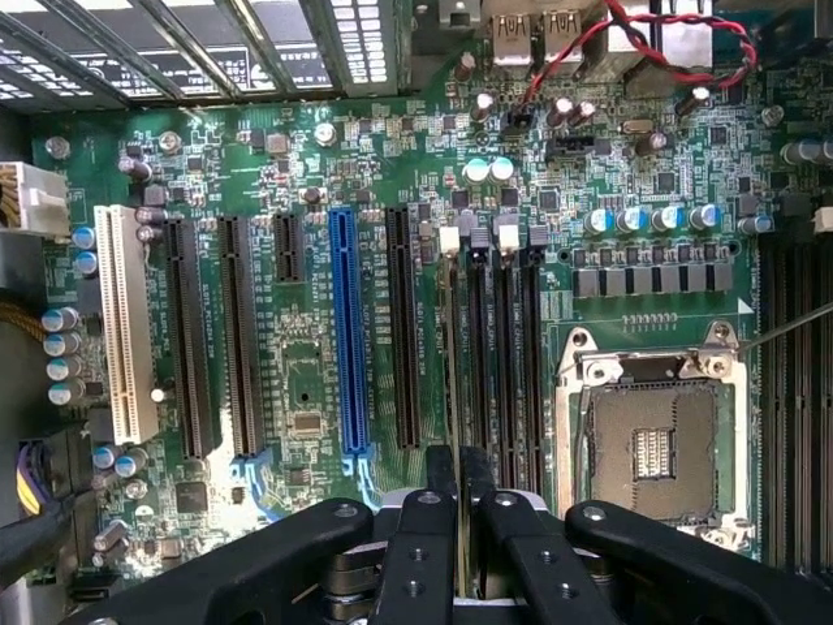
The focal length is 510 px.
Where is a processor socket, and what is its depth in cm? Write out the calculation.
Location: (650, 443)
Opposite edges: (553, 441), (748, 434)
Span in the image = sqrt((748 - 553)^2 + (441 - 434)^2) = 195 px
Physical span: about 7.9 cm
Depth = focal length * physical span / span in the image = 510 * 7.9 / 195 = 20.7 cm
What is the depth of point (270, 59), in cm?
16.3
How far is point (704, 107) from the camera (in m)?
0.20
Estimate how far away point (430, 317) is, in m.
0.20
